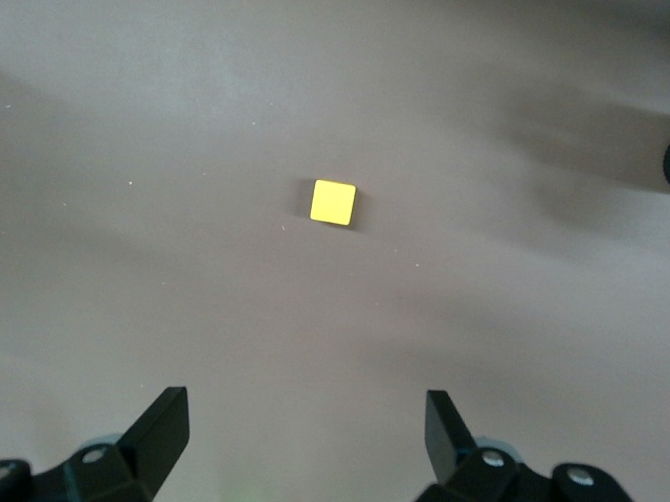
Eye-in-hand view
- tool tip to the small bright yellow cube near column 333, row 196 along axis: 0.352 m
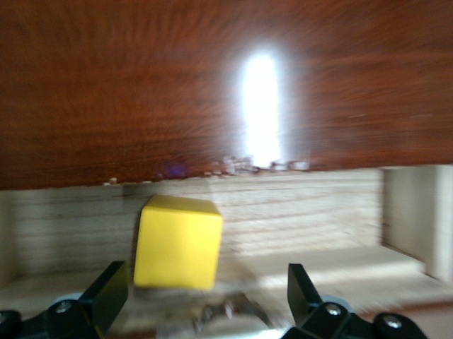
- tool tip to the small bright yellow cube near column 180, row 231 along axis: 0.024 m
